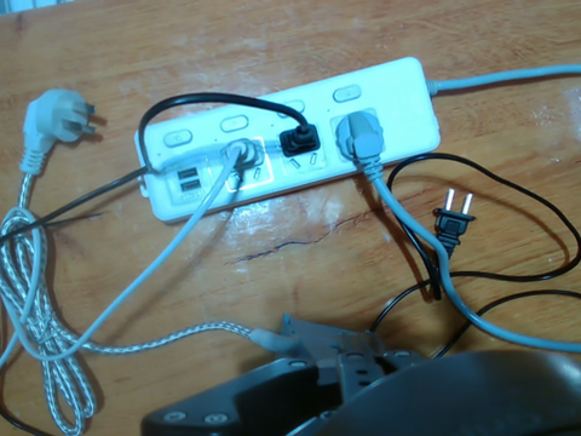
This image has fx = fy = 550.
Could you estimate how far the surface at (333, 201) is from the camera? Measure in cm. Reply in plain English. The distance between the lens and the surface at (333, 201) is 42.5 cm.
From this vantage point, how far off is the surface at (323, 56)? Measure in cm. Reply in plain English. As far as I can tell, the surface at (323, 56) is 42.9 cm from the camera.
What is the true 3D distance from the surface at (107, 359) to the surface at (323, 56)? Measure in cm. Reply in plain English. In the real scene, the surface at (107, 359) and the surface at (323, 56) are separated by 28.6 cm, point to point.
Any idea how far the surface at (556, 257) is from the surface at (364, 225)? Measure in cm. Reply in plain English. Straight-line distance, the surface at (556, 257) to the surface at (364, 225): 14.8 cm.
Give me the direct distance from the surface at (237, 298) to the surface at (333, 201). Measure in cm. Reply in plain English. The surface at (237, 298) and the surface at (333, 201) sit about 10.5 cm from each other.
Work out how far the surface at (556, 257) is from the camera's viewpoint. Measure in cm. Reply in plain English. The surface at (556, 257) lies at roughly 43.1 cm from the camera.
